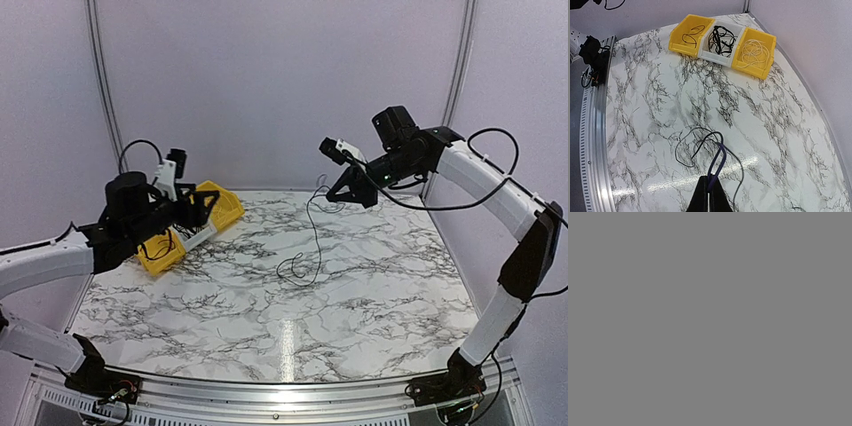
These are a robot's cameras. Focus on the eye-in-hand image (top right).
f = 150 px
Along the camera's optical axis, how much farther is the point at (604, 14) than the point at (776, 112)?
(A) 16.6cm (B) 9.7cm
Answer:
B
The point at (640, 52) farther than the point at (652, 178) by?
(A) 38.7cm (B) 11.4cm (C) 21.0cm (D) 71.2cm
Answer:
C
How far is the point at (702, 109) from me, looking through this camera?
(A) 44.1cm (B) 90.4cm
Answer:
A
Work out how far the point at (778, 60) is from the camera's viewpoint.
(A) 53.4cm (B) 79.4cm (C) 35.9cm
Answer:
A
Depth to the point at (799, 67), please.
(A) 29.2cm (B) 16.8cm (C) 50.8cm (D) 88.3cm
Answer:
C
